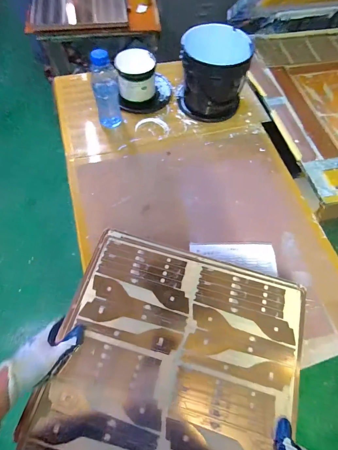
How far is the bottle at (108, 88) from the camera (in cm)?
72.7
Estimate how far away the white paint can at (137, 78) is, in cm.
81.7
